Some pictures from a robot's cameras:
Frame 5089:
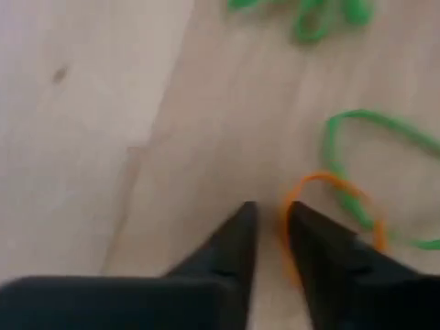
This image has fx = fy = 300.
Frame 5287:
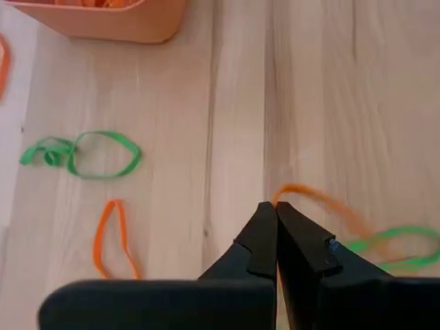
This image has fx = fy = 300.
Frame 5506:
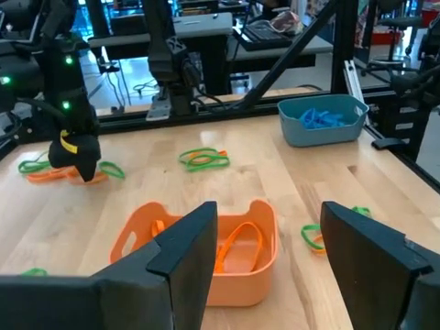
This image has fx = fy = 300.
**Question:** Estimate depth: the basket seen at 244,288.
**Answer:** The depth is 252 mm.

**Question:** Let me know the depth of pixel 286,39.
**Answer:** Depth: 977 mm.

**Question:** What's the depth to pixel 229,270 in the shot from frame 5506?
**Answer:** It's about 315 mm away.

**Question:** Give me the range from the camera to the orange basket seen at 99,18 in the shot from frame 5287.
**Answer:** Around 237 mm.

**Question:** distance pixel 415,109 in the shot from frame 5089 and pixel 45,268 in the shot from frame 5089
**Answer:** Around 149 mm.

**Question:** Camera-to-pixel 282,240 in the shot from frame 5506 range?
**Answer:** Maybe 344 mm.

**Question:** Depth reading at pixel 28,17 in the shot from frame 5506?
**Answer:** Estimated at 381 mm.

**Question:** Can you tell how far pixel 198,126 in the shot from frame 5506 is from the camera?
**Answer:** It's 657 mm away.

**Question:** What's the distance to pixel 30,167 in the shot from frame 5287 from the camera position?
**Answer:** It's roughly 291 mm from the lens.

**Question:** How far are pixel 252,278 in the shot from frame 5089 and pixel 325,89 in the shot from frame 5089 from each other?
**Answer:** Somewhere around 73 mm.

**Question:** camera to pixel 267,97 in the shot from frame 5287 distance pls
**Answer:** Close to 239 mm.

